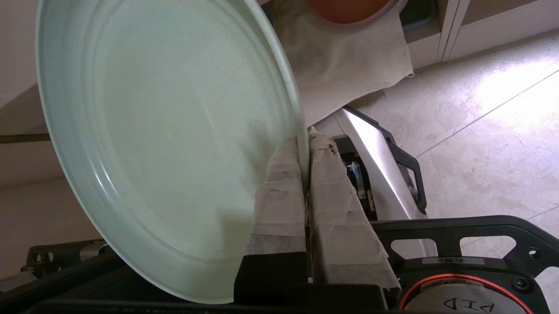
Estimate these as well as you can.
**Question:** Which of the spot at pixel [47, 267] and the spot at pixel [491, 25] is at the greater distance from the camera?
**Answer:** the spot at pixel [491, 25]

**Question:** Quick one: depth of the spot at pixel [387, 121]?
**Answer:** approx. 1010 millimetres

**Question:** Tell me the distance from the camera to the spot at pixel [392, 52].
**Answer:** approx. 575 millimetres

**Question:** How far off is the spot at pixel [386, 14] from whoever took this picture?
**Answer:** approx. 499 millimetres

